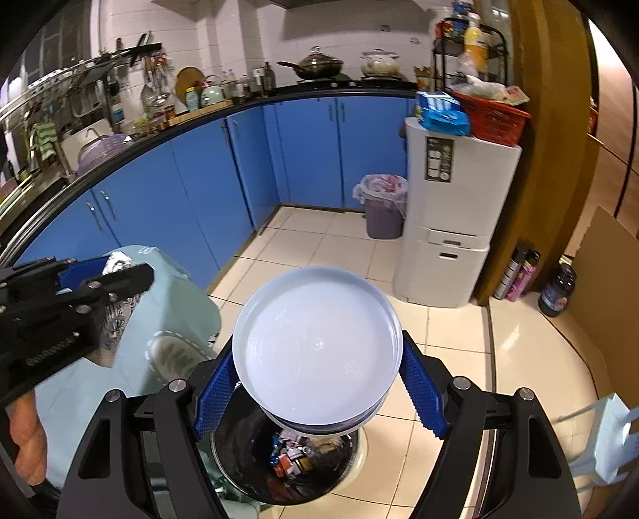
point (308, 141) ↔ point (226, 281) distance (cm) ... 91
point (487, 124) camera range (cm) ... 44
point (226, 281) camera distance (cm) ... 119
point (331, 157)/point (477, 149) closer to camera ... point (477, 149)
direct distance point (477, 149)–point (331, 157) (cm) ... 95
